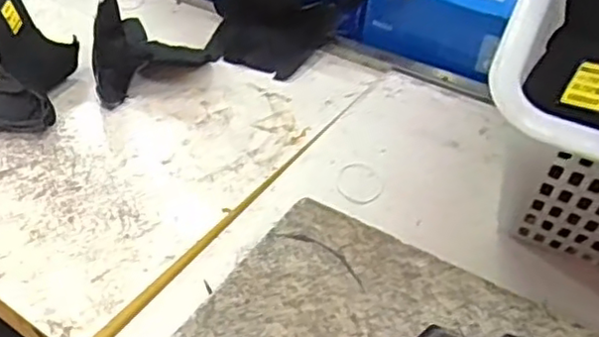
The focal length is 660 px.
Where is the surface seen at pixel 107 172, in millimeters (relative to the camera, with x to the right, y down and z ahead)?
(-206, 4, 690)

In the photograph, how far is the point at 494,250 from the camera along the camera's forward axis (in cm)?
65.3

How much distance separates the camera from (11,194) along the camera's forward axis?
0.650 metres

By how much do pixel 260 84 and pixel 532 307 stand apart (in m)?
0.415

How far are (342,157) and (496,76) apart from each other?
0.278m

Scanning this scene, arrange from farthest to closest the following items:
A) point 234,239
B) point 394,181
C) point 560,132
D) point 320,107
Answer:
point 320,107 > point 394,181 > point 234,239 > point 560,132

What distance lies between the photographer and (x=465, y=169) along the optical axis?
740 mm

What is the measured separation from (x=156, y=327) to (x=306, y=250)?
5.99 inches

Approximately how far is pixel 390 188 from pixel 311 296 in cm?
18.2

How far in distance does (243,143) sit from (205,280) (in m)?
0.195

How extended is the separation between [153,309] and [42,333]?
102 mm

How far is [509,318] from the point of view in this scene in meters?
0.553

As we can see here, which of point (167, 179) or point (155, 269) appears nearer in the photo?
point (155, 269)

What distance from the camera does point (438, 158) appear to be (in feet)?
2.473

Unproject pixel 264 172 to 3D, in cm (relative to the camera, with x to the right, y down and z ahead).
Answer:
(-3.9, 0.5, 70.8)

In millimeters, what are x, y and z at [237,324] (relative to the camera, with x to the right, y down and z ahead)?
(-51, 130, 540)

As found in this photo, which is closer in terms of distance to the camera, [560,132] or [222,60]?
[560,132]

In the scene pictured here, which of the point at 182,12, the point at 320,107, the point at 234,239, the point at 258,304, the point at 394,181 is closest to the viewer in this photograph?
the point at 258,304

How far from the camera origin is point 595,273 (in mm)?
627

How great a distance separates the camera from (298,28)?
88.9cm

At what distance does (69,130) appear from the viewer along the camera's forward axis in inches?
29.09

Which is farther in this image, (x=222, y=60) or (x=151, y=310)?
(x=222, y=60)

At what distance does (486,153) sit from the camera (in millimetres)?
753
